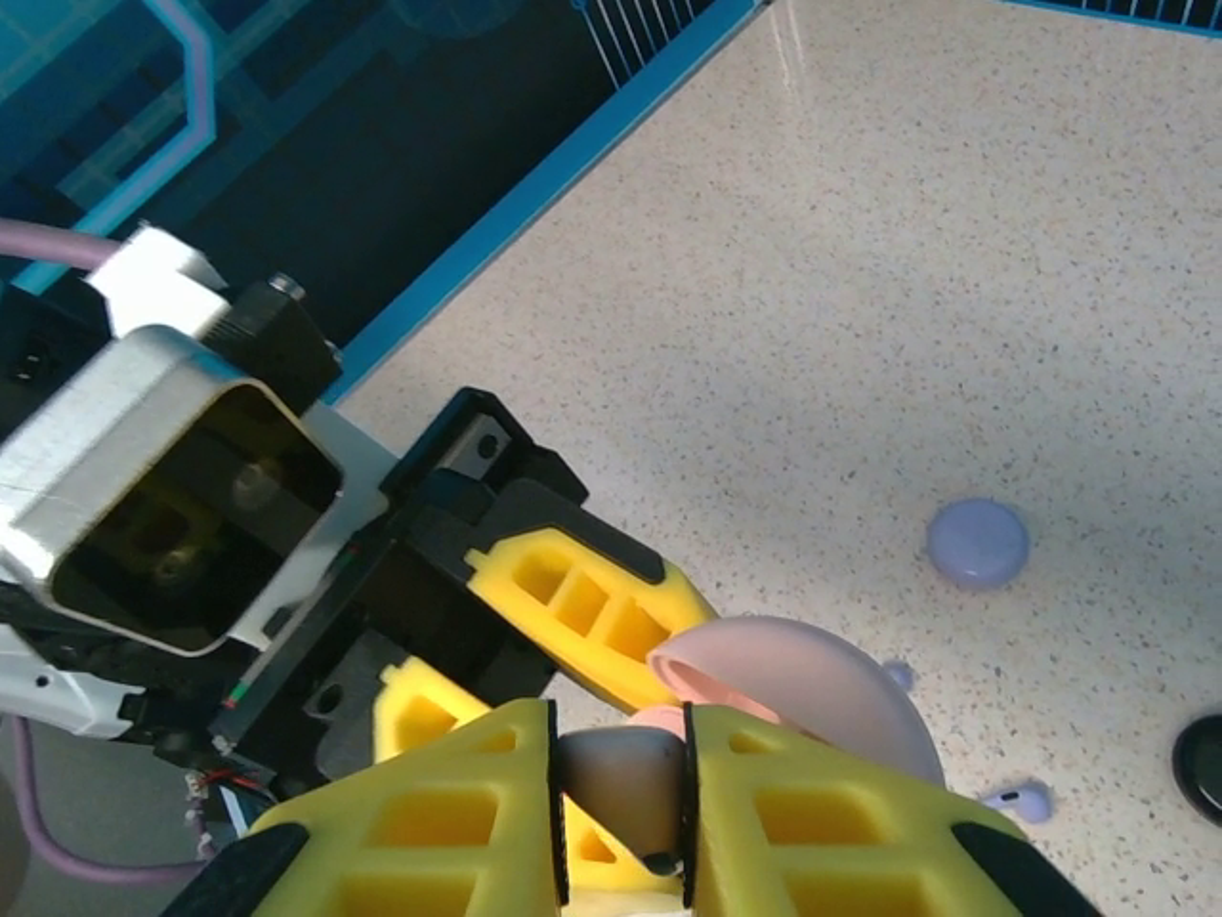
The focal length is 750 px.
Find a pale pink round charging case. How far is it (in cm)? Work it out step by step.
Pixel: (783, 669)
Edges: (672, 638), (923, 721)
Size in pixels = sqrt((923 - 672)^2 + (721 - 638)^2) = 264 px
Actual size ≈ 3.7 cm
Depth = focal length * actual size / size in pixels = 750 * 3.7 / 264 = 10.5 cm
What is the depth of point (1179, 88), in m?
0.502
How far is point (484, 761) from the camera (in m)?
0.075
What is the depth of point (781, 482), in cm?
47.1
